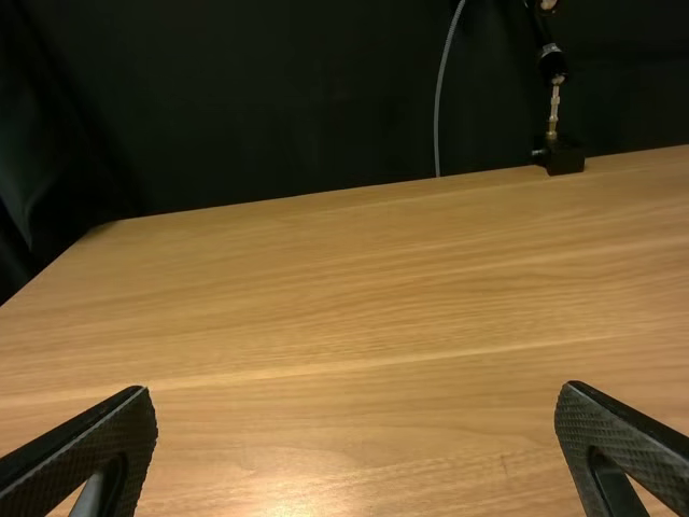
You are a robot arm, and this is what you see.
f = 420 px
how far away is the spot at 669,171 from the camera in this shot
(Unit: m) 0.520 m
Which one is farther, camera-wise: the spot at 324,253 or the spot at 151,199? the spot at 151,199
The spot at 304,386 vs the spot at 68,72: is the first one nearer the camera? yep
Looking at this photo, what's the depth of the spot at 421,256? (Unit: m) 0.428 m
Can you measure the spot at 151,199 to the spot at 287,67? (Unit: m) 0.315 m
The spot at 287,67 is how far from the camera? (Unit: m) 0.609 m
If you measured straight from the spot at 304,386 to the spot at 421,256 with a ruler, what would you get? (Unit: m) 0.189 m
